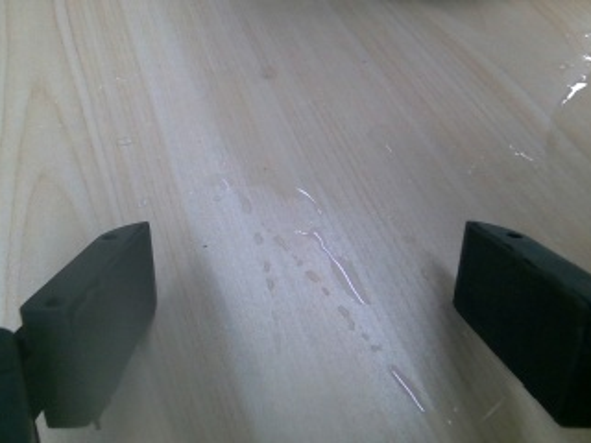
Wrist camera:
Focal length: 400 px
### Depth of point <567, 244> from the viewer? Report lengths in cm. Digits only.
11.6

### Depth of point <466, 383> from the viewer? Report lengths in cm. Digits only.
9.6

### Depth of point <170, 152> from the viewer? Report lengths in cm. Digits only.
12.5

### Depth of point <351, 80> from the viewer? Report lengths in cm. Digits only.
14.5

### Depth of point <372, 263> from the viewer? Report lengths in cm. Digits only.
11.0

